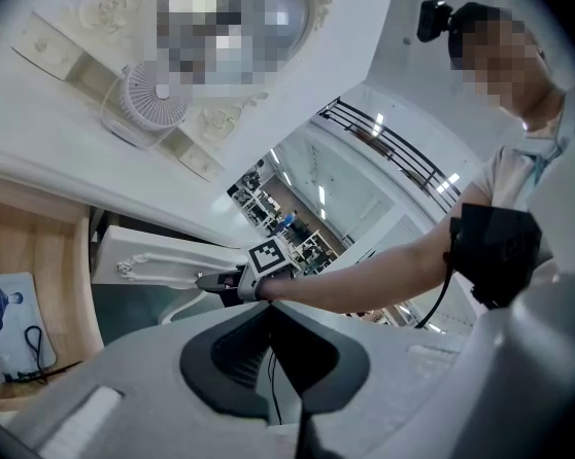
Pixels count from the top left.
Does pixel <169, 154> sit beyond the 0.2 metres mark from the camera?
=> yes
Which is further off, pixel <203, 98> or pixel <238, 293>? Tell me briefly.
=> Pixel <203, 98> is farther.
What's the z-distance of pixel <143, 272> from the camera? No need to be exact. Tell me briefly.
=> I'd say 0.20 metres.
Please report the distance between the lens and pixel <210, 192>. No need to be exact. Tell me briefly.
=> Around 0.48 metres.
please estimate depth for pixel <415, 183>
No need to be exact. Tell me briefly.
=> Maybe 2.51 metres.
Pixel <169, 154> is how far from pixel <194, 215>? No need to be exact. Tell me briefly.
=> Around 0.27 metres.
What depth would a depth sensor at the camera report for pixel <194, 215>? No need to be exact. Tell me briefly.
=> Roughly 0.28 metres.
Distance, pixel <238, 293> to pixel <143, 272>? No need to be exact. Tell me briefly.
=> Approximately 0.17 metres.
